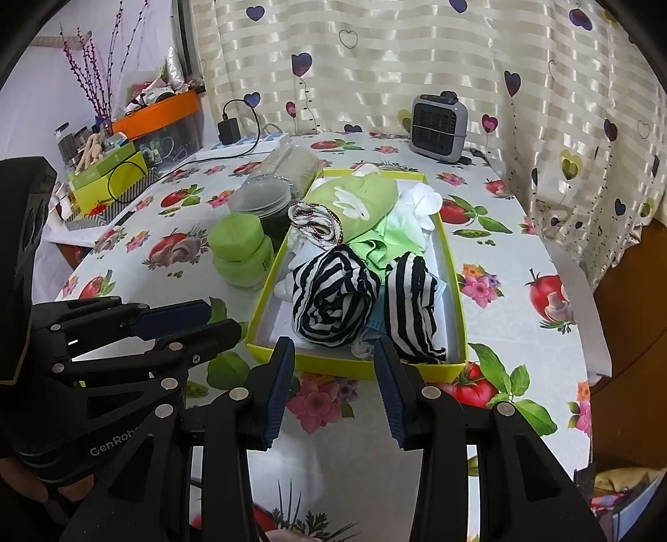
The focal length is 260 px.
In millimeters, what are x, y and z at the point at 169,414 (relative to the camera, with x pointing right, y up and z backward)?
(-51, -42, -60)

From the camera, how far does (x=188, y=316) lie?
147 mm

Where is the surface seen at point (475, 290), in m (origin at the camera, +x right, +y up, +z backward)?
(0.140, -0.011, -0.222)

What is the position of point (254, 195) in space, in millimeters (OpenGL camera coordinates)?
(-84, 91, -259)

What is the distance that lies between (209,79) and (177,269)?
63.4cm

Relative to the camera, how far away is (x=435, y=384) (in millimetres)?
163

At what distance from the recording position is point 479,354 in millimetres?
178

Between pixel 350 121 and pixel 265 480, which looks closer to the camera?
pixel 265 480

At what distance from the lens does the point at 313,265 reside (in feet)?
0.57

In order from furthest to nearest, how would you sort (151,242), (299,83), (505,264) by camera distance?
(299,83) → (151,242) → (505,264)

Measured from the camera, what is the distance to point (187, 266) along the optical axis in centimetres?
27.9

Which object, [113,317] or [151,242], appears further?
[151,242]

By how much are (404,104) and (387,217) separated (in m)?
0.47

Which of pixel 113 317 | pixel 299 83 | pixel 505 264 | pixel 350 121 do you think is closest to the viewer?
pixel 113 317

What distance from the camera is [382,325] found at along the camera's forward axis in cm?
16.9

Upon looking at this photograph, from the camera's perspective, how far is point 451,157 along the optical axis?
1.392 feet

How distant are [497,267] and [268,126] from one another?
670 mm

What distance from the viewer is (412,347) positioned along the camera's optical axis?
0.496 feet

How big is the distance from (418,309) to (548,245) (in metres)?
0.72

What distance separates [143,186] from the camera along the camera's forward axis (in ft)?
1.68

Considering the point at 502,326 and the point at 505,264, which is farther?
the point at 505,264

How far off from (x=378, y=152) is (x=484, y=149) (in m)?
0.31

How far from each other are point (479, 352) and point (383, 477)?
122mm
